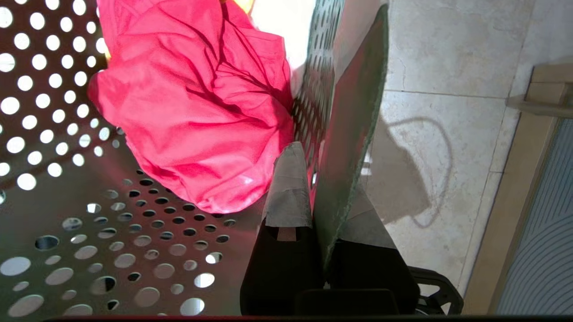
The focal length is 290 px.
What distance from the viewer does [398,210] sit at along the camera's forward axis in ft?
2.80

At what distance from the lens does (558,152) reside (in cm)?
64.3

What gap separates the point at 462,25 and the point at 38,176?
34.29 inches

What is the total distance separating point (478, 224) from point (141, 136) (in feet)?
3.14

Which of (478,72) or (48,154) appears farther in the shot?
(478,72)

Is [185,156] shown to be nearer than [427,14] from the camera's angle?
Yes

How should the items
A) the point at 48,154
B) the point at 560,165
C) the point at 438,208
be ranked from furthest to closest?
the point at 438,208 > the point at 560,165 > the point at 48,154

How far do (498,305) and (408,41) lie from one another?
0.76 meters

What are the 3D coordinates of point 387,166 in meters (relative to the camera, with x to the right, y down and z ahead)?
(0.285, 0.007, 0.809)

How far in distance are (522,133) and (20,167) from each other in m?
0.98

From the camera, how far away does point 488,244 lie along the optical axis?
0.84 meters

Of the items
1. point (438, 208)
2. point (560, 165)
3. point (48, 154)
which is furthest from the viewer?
point (438, 208)

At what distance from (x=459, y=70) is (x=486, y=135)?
19.9 cm

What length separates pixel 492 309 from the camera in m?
0.79

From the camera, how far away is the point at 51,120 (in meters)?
0.22

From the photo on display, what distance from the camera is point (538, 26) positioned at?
0.71 m

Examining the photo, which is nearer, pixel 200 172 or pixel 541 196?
pixel 200 172

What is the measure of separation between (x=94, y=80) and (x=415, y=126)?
741 mm

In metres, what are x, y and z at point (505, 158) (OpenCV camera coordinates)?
(0.615, -0.014, 0.798)

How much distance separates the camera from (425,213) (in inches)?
33.70

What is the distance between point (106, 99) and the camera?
235 mm

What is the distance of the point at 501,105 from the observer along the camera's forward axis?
29.95 inches

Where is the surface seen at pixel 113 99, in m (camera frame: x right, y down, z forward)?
(-0.142, -0.052, 0.234)
